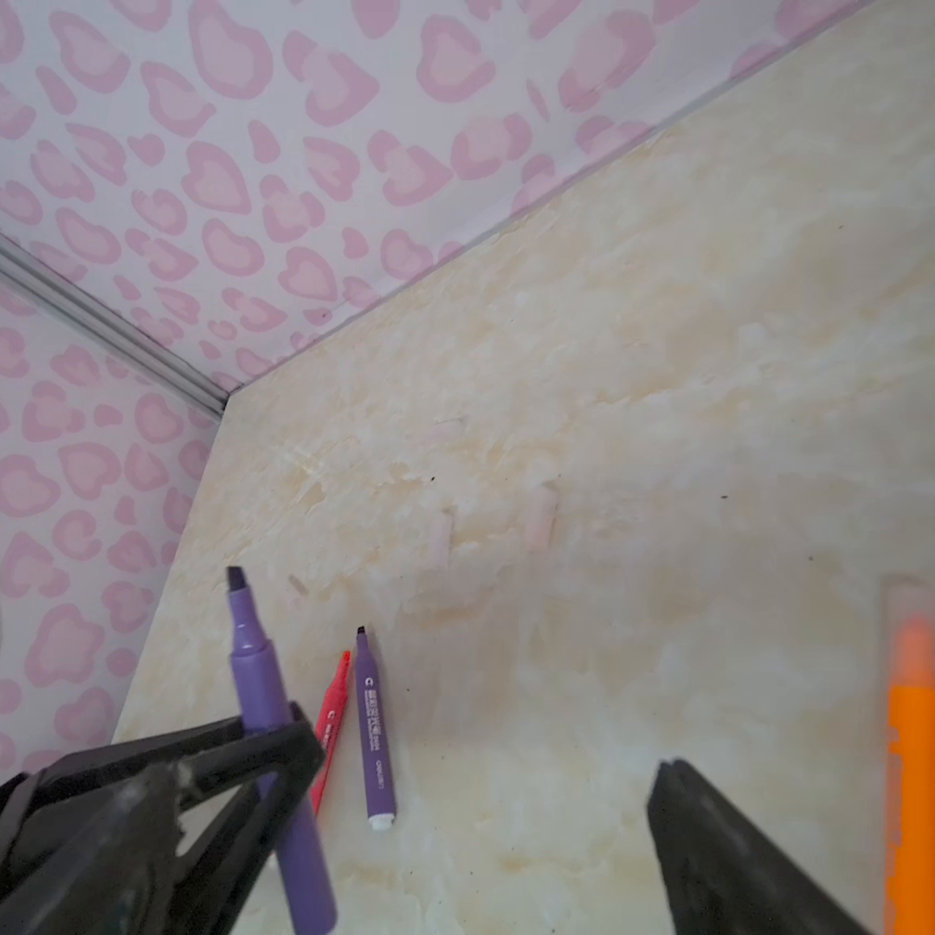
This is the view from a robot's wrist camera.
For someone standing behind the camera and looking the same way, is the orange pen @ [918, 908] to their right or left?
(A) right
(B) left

A

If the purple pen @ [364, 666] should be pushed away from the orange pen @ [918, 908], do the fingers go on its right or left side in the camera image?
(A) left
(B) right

B

